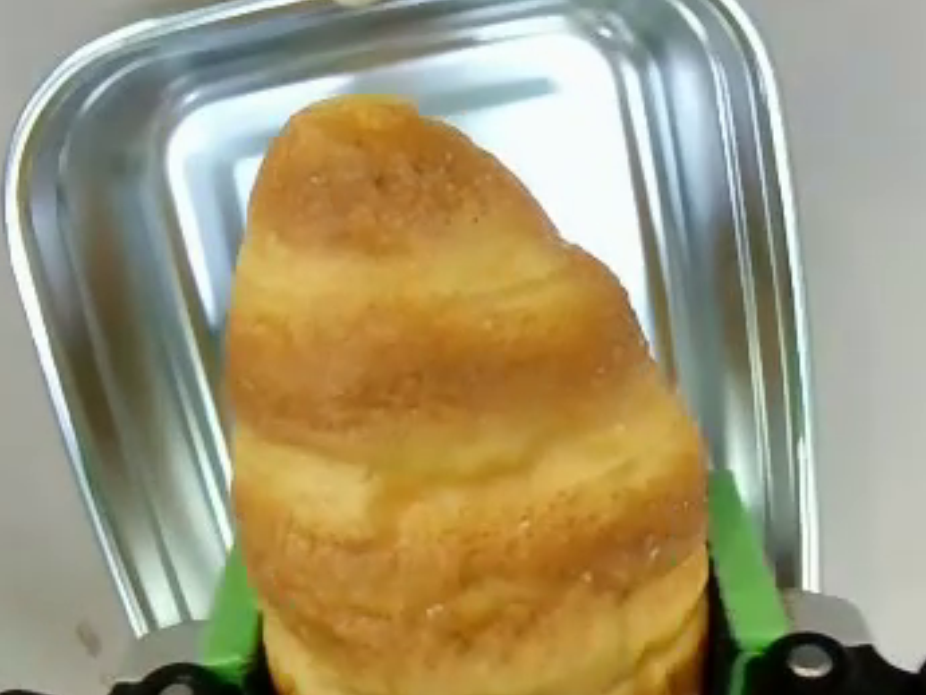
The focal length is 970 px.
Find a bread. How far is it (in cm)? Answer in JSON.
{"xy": [468, 454], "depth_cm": 9.7}
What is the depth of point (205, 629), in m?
0.117
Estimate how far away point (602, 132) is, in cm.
18.7
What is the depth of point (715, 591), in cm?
11.7
